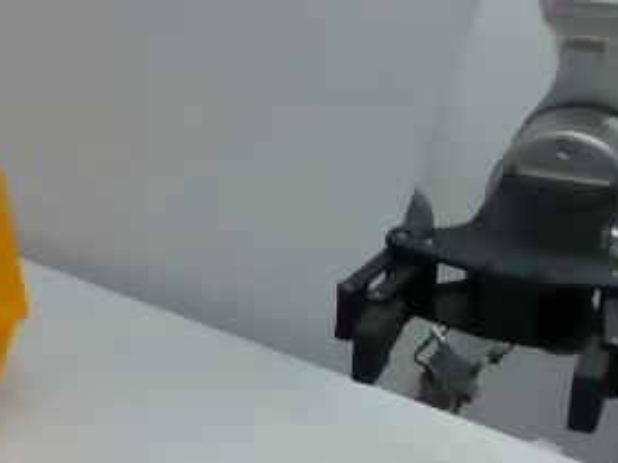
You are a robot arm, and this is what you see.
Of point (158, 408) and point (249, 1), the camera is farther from point (249, 1).
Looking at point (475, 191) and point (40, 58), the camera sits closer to point (40, 58).
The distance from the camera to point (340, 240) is 93.6 centimeters.
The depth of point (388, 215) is 93.3 centimeters.
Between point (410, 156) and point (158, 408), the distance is 28.8 centimeters.
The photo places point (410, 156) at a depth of 92.4 centimeters.
